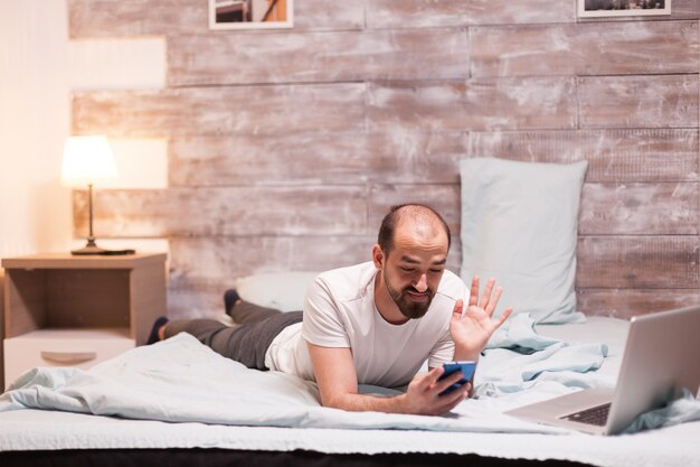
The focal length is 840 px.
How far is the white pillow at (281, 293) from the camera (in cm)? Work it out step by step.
Edges: (235, 286), (309, 286)
True span: about 26.7 cm
Span in pixels = 309 - 235 = 74 px
Distance from the camera = focal length * true span / span in pixels = 840 * 26.7 / 74 = 303.1 cm
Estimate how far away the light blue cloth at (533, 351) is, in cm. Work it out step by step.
Edges: (478, 363), (608, 348)
True span: about 34.6 cm
Span in pixels = sqrt((608 - 478)^2 + (363 - 348)^2) = 131 px
Distance from the camera = focal length * true span / span in pixels = 840 * 34.6 / 131 = 221.9 cm
